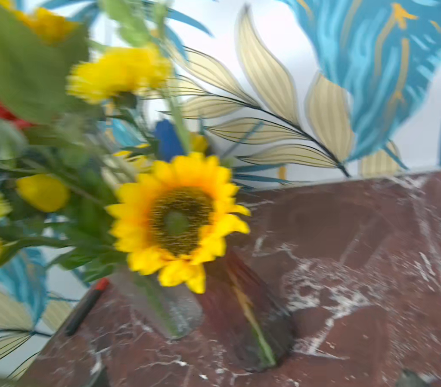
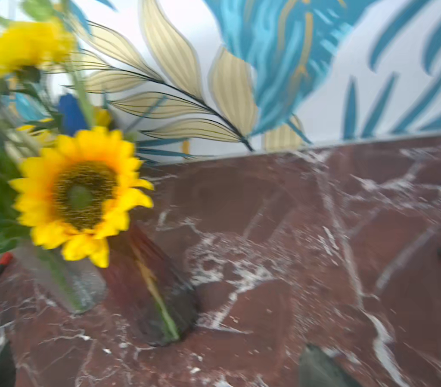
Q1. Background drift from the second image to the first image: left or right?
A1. right

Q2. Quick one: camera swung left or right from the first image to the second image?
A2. right

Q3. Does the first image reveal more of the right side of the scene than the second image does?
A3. no

